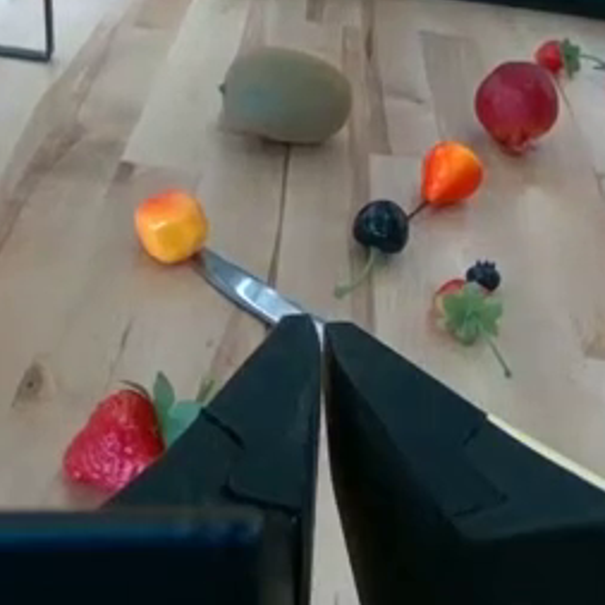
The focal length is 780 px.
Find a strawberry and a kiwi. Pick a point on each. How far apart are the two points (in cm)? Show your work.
Strawberry: at (118, 443), depth ≈ 23.8 cm
Kiwi: at (283, 87), depth ≈ 41.4 cm
Gap across the image ≈ 15.0 cm
Depth gap = 41.4 - 23.8 = 17.6 cm
Total distance = sqrt(gap across the image^2 + depth gap^2) = sqrt(15.0^2 + 17.6^2) = 23.1 cm
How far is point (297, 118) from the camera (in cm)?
41.7
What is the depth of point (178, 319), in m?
0.314
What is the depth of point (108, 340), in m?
0.301
